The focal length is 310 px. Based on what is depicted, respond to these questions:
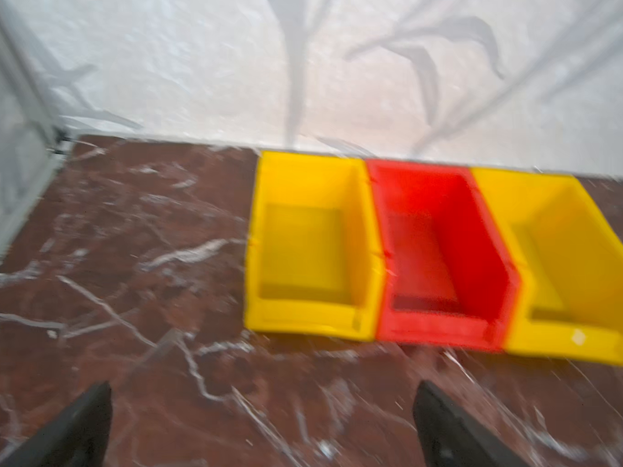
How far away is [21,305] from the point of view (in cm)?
28.0

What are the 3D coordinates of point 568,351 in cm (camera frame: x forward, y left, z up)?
(33.0, -23.3, -10.2)

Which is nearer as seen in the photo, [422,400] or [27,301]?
[422,400]

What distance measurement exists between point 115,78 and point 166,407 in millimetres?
414

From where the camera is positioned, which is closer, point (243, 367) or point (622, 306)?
point (243, 367)

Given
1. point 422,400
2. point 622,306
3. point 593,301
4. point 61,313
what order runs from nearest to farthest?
1. point 422,400
2. point 61,313
3. point 622,306
4. point 593,301

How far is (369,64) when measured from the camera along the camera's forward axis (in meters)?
0.420

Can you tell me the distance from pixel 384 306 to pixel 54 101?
21.41 inches

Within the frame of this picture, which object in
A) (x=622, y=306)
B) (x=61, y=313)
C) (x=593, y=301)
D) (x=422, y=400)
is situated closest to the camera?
(x=422, y=400)

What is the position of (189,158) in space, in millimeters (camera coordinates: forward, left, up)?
(435, 184, 105)

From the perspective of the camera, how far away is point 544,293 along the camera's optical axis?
40.0cm

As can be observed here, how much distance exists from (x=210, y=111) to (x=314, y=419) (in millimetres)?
406

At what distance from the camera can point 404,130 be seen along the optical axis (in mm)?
498

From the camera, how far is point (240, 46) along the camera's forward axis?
1.274 feet

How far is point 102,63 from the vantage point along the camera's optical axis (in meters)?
0.385

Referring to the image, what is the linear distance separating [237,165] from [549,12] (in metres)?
0.407

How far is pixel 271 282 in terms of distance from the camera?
34.4 cm

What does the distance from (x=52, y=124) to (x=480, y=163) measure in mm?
696

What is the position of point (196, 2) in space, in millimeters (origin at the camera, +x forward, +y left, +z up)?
(347, 139, 262)

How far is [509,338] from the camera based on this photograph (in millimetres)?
317

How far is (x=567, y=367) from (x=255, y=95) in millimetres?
466

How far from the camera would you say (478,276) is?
347 mm
